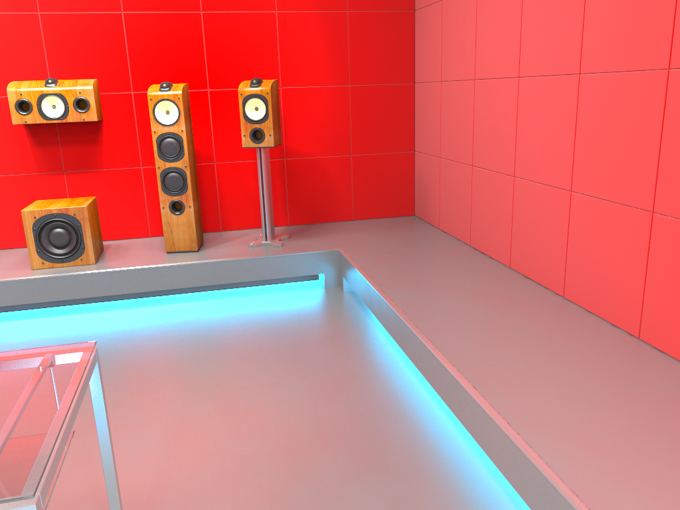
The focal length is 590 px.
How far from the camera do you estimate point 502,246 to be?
3.29 metres

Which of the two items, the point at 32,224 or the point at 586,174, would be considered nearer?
the point at 586,174

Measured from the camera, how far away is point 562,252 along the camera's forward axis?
8.94 ft

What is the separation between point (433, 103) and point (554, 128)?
1460mm

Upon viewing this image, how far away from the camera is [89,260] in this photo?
3.56 m

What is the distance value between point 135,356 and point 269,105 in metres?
1.69

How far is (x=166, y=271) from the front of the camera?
3.51m

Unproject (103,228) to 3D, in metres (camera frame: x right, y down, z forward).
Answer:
(-1.65, -0.18, 4.12)

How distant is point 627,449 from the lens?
1603 millimetres

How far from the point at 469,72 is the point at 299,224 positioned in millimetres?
1674

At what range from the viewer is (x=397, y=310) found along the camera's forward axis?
2.66m

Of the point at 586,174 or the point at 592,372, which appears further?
the point at 586,174

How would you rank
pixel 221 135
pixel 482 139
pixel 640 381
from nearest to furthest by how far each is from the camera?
pixel 640 381
pixel 482 139
pixel 221 135

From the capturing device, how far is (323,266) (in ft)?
12.2

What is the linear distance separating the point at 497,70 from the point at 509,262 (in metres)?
1.04

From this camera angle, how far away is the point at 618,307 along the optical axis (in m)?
2.38

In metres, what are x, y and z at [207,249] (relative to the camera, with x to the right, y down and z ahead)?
(-0.86, -0.04, 3.83)

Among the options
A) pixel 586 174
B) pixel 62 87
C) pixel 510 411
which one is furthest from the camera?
pixel 62 87

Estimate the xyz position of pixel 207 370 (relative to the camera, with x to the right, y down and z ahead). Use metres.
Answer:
(-0.61, 0.53, 2.71)

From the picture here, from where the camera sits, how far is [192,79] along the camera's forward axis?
400 cm

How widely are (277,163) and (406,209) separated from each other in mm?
1074

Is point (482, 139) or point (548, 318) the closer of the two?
point (548, 318)

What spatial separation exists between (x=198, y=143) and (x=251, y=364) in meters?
1.97
